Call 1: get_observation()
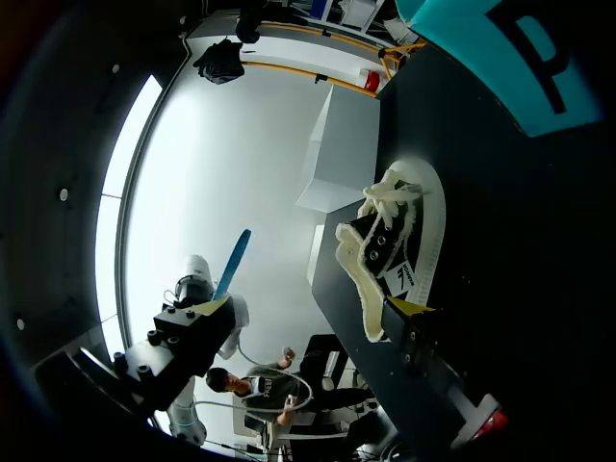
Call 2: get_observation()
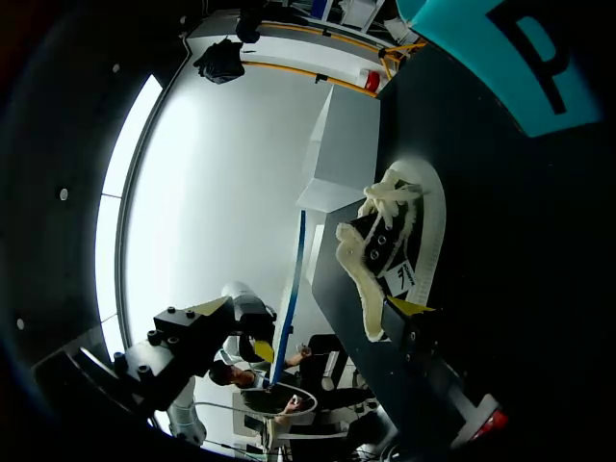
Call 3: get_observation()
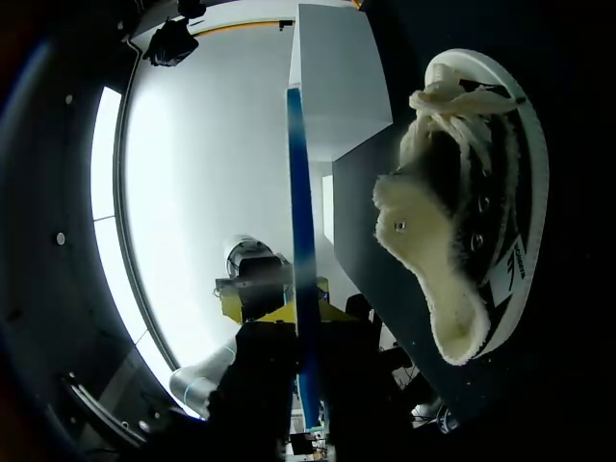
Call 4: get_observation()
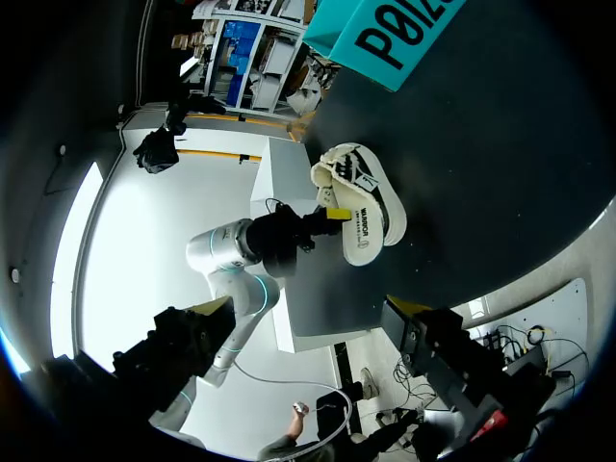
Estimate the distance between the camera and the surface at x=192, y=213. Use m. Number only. 1.61
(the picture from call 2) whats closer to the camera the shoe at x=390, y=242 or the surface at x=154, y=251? shoe at x=390, y=242
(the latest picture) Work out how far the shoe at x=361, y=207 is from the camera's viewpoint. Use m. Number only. 0.32
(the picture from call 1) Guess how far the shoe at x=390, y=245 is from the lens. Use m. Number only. 0.21
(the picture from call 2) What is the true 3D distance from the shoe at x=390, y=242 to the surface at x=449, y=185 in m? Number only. 0.11
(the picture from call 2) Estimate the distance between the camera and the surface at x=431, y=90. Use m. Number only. 0.24
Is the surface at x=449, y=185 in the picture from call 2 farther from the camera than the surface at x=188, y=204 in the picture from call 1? Nope
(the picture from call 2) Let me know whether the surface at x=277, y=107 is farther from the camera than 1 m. Yep
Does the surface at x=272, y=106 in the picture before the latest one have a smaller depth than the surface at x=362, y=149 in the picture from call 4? Nope
